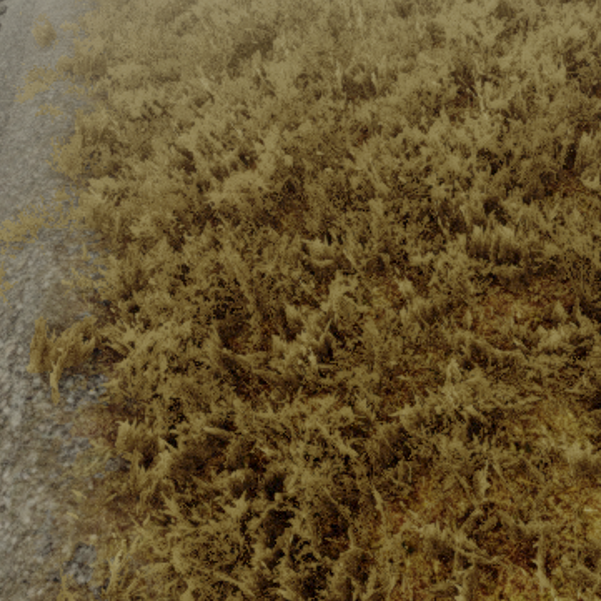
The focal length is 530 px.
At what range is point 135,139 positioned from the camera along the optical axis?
5808 mm

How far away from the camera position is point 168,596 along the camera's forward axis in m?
3.30

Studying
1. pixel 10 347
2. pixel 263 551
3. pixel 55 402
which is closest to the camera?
pixel 263 551

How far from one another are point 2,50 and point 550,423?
973 cm

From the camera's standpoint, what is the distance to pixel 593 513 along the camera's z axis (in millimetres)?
2979

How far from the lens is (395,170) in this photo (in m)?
4.09

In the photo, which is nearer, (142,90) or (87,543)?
(87,543)

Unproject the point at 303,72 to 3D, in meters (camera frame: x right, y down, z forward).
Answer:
(0.03, -2.44, 5.38)

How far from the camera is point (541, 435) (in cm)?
324

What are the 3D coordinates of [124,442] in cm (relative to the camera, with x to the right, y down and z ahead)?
(-119, 92, 370)

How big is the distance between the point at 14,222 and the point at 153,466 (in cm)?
294

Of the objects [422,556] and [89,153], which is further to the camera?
[89,153]

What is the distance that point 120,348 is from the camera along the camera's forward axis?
13.8 ft

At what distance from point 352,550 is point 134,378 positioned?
6.74ft

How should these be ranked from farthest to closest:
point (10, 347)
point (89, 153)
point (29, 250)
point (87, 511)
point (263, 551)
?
point (89, 153) → point (29, 250) → point (10, 347) → point (87, 511) → point (263, 551)

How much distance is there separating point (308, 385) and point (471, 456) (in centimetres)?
110

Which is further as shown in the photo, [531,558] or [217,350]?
[217,350]

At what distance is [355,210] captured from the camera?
4.20 meters

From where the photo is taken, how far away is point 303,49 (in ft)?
18.5

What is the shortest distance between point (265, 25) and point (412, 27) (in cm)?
201

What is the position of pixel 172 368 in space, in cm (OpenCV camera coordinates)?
(-94, 47, 396)

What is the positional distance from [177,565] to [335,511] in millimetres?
997

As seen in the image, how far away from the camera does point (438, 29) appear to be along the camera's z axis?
16.6 ft
